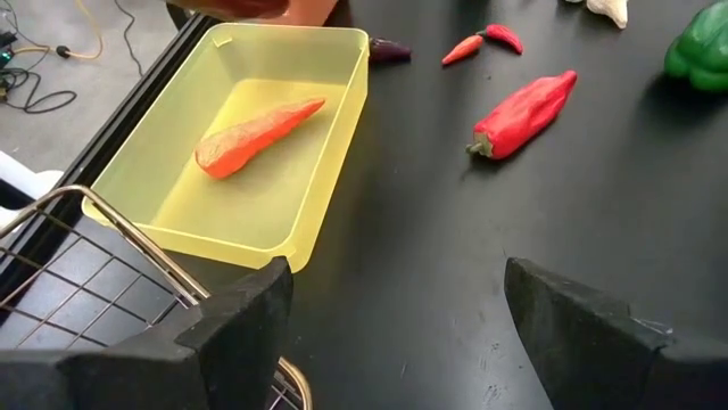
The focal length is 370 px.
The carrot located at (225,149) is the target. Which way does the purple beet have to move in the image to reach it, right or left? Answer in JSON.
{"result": "left"}

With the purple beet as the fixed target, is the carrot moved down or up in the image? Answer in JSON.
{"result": "up"}

